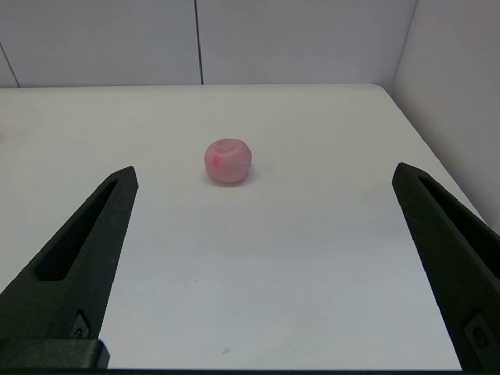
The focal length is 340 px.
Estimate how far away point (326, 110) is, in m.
0.591
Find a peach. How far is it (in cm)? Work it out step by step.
Pixel: (227, 160)
Edge pixels: (204, 161), (251, 161)
Size in the image = 251 - 204 = 47 px
True size ≈ 5.8 cm
Distance from the camera = focal length · true size / size in the image = 340 · 5.8 / 47 = 42.0 cm
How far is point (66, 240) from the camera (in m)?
0.088
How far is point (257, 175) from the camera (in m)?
0.449
